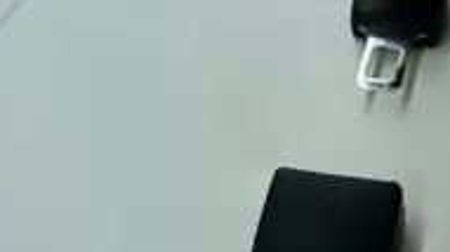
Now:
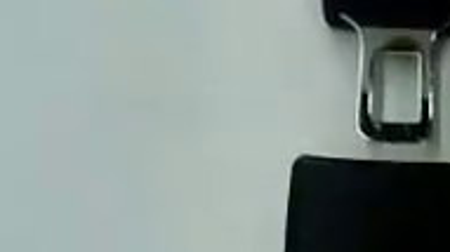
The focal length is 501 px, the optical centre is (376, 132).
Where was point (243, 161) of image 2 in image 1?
[260, 170]
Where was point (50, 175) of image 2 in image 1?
[127, 159]
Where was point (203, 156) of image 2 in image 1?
[234, 163]
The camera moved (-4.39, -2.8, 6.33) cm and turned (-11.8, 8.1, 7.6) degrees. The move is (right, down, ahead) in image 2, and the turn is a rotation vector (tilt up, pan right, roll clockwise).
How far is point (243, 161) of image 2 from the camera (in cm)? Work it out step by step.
Same point in image 1: (260, 170)
Lens distortion: small
With the camera's turn undone = (260, 170) rotated by (11.8, -8.1, -7.6) degrees = (181, 87)
Shift in y = 87 - 161 = -74 px
Pixels from centre = 87 - 132 = -45 px
Depth = (focal length * move down - pixels from centre * move ahead) / shift = (501 * (-2.8) - (-45) * 6.33) / (-74) = (-1402.8 - (-284.85)) / (-74) = -1117.95 / (-74) = 15.1 cm
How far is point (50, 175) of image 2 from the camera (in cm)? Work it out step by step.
Same point in image 1: (127, 159)
Lens distortion: too large to triangulate
Estimated depth ~ 14.9 cm
